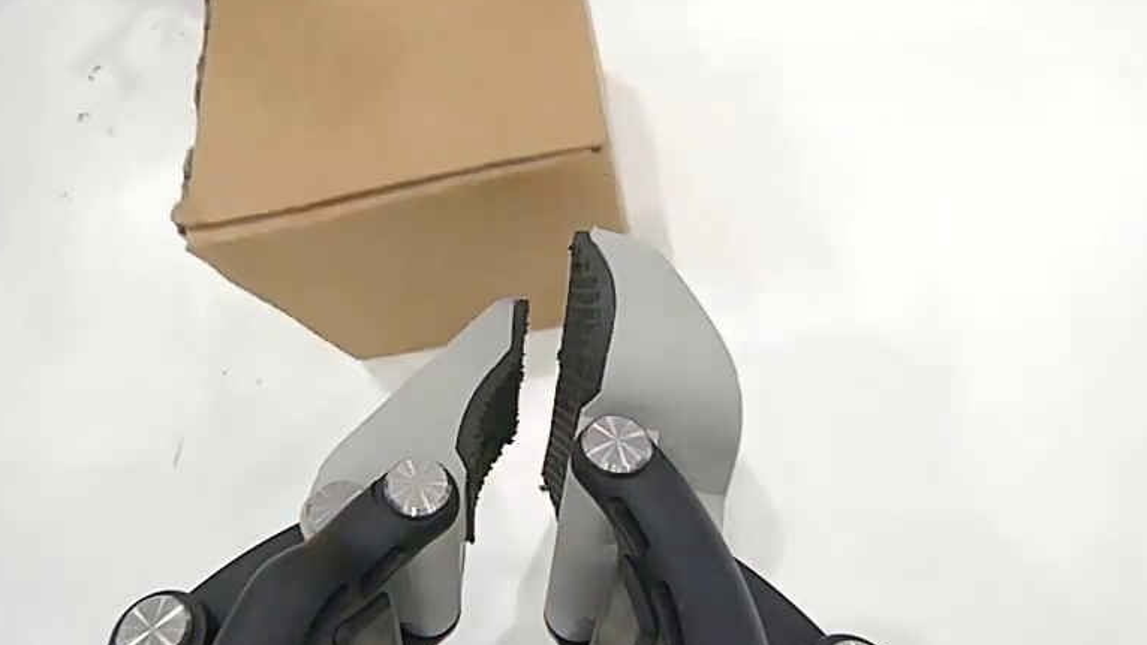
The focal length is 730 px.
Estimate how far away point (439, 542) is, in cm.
8.5
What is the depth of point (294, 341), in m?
0.21
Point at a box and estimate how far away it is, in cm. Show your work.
Position in the image: (400, 159)
Edge pixels: (197, 138), (596, 64)
Span in the image = √((596 - 197)² + (138 - 64)²) = 406 px
Actual span ≈ 7.9 cm
Distance = focal length · actual span / span in the image = 730 · 7.9 / 406 = 14.2 cm
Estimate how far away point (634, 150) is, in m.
0.21
